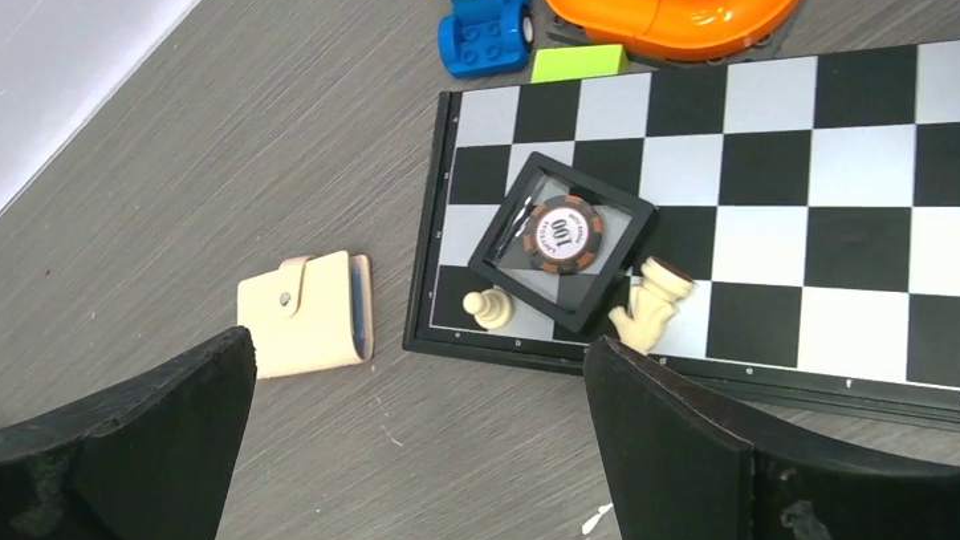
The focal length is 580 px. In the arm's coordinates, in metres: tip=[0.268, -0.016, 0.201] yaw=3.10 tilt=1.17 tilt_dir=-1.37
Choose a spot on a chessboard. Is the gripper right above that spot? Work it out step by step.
Chessboard: pixel (793, 134)
Going straight down, the gripper lands at: (598, 378)
Offset right in the image: about 0.102 m
Offset up in the image: about 0.102 m
Image right, in the arm's axes = (cos(yaw), sin(yaw)) = (cos(3.10), sin(3.10)) = (-0.999, 0.042)
Image up, in the arm's axes = (-sin(yaw), cos(yaw)) = (-0.042, -0.999)
Move = offset right * image right + offset up * image up = 0.102 * (-0.999, 0.042) + 0.102 * (-0.042, -0.999) = (-0.106, -0.098) m
New position = tip + move = (0.268, -0.016) + (-0.106, -0.098) = (0.162, -0.114) m
Distance to move = sqrt((-0.106)^2 + (-0.098)^2) = 0.144 m
Lined up (within 0.02 m)? 0.144 >= 0.02, so no
